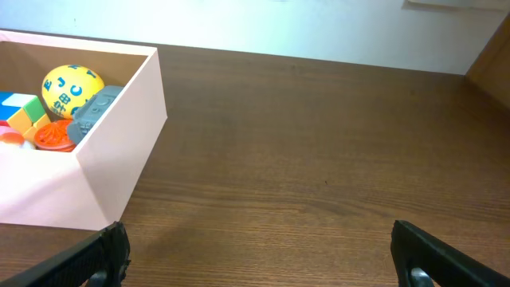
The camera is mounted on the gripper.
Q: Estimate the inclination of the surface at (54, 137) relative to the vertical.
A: 65 deg
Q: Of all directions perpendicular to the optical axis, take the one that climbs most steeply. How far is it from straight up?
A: 41 deg
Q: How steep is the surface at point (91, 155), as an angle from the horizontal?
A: 90 deg
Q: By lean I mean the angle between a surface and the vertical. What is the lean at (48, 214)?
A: 2 deg
